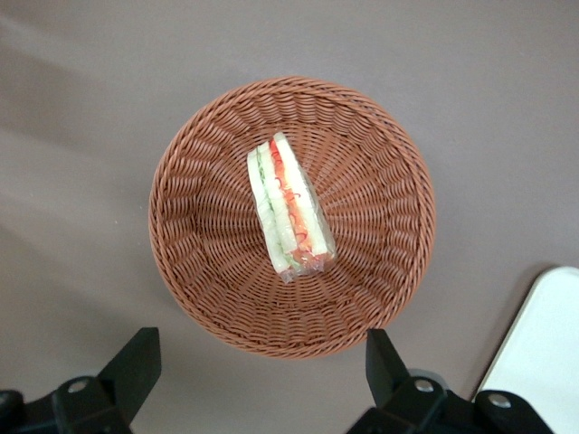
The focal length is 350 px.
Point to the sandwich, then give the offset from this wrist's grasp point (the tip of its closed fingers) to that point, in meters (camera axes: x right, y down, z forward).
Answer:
(289,207), offset (0.010, -0.065, 0.139)

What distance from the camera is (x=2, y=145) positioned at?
0.40m

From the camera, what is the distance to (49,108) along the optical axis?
395mm

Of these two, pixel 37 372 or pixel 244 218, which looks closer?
pixel 244 218

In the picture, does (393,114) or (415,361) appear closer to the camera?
(393,114)

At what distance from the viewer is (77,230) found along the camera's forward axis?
41.9cm

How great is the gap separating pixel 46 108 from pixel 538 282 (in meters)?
0.60

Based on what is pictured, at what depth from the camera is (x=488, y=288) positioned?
0.42m

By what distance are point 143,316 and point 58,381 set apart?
0.15 m

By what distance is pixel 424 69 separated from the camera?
378 millimetres

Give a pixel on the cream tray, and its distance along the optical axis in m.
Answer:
(543,363), 0.432 m

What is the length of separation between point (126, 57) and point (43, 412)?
38.5 cm

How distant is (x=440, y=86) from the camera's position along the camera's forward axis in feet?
1.25

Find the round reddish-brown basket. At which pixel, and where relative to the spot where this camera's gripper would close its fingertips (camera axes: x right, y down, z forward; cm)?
(380, 263), offset (11.3, -0.5, 23.7)

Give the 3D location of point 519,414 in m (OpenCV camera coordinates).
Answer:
(0.059, 0.050, 0.090)

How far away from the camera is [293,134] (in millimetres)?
381

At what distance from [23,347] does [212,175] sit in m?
0.34

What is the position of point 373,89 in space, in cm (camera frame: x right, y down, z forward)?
(8.9, -14.4, 38.3)

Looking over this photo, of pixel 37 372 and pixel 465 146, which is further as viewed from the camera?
pixel 37 372

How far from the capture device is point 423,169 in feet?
1.11
